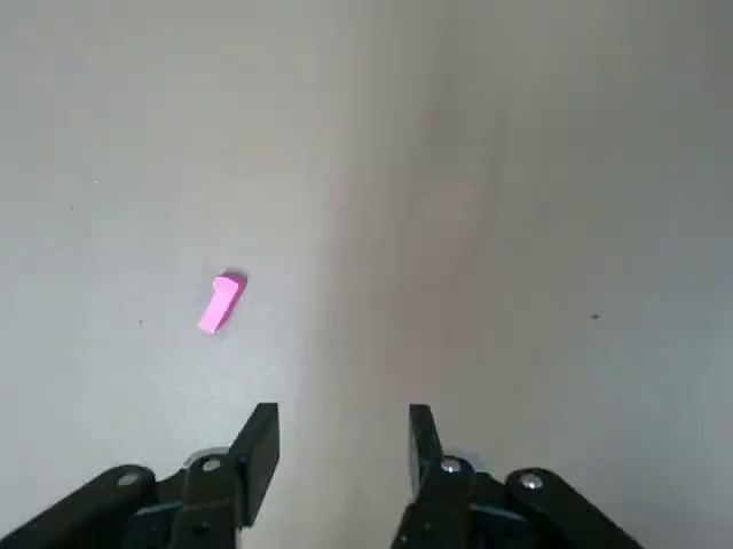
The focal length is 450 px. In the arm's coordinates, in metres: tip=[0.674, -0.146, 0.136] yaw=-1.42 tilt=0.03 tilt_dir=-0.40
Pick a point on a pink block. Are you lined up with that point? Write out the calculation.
Pink block: at (227, 285)
Spot straight below the gripper: (356, 337)
Error right in the picture ≈ -0.080 m
Error up in the picture ≈ 0.035 m
Picture right, in the arm's axes = (cos(yaw), sin(yaw)) = (cos(-1.42), sin(-1.42)) = (0.150, -0.989)
Picture up, in the arm's axes = (-sin(yaw), cos(yaw)) = (0.989, 0.150)
Move = error right * picture right + error up * picture up = -0.080 * (0.150, -0.989) + 0.035 * (0.989, 0.150) = (0.023, 0.084) m
New position = tip + move = (0.674, -0.146) + (0.023, 0.084) = (0.697, -0.062) m
Distance to move = sqrt(0.023^2 + 0.084^2) = 0.087 m
Lined up (within 0.02 m)? 0.087 >= 0.02, so no
